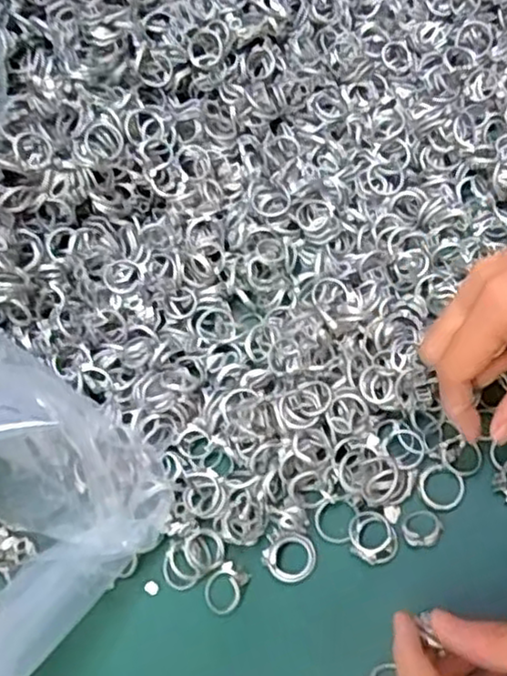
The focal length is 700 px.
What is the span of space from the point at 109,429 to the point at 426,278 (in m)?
0.185

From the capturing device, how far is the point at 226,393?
1.209 ft

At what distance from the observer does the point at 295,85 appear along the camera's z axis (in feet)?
1.463

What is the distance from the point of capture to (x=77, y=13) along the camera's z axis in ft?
1.372

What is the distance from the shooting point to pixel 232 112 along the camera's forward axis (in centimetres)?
43.0

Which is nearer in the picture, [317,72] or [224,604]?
[224,604]

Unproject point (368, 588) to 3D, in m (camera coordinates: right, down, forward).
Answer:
(0.056, 0.119, 0.329)

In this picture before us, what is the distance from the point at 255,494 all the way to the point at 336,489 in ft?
0.132

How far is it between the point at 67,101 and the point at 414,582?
0.311 metres

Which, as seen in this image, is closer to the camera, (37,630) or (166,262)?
(37,630)

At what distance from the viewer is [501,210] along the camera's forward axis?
1.276 ft

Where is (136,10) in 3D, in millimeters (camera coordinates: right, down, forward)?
(-67, -197, 435)

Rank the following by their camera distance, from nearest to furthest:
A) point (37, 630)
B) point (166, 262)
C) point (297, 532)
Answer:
point (37, 630)
point (297, 532)
point (166, 262)

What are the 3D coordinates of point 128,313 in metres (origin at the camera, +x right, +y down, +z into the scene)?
(-0.065, -0.013, 0.399)

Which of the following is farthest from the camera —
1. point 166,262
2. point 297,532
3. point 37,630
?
point 166,262

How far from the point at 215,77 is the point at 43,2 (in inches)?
4.18

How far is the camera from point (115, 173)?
412mm

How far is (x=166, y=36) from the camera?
42.9cm

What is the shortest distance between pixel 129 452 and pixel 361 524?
12.4cm

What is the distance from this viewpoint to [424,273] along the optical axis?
37.4 cm

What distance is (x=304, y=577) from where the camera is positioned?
33.7 cm

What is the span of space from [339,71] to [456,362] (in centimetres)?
23.9

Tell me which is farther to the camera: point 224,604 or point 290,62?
point 290,62
